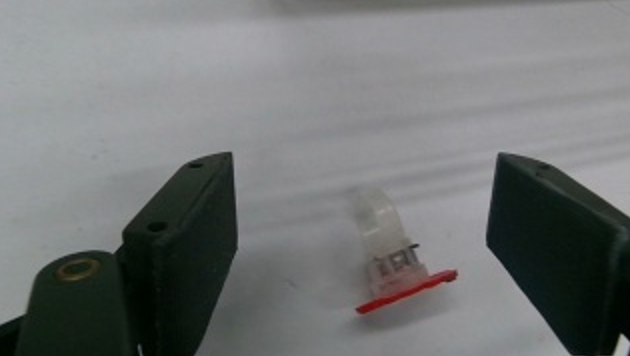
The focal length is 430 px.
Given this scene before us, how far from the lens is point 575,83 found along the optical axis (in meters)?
0.171

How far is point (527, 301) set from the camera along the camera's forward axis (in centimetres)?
14.0

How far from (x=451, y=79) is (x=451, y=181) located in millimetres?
41

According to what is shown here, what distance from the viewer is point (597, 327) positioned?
74 millimetres

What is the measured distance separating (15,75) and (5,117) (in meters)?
0.014

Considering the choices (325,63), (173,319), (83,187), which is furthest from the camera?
(325,63)

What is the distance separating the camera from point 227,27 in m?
0.152

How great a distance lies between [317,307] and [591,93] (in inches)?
5.52

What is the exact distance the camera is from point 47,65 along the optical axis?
0.139 m

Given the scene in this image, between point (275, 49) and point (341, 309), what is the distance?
91 mm

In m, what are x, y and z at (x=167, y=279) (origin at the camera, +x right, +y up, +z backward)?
(-0.024, -0.016, -0.070)

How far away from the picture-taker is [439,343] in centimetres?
13.1

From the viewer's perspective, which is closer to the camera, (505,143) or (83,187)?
(83,187)

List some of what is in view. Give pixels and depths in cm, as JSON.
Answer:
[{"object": "clip", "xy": [393, 265], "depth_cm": 12.7}]

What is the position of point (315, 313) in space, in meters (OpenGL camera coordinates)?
(0.000, -0.040, -0.128)

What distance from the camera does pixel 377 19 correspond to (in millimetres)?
164

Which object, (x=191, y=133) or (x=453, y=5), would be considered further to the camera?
(x=453, y=5)

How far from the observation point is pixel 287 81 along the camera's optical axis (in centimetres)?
15.0
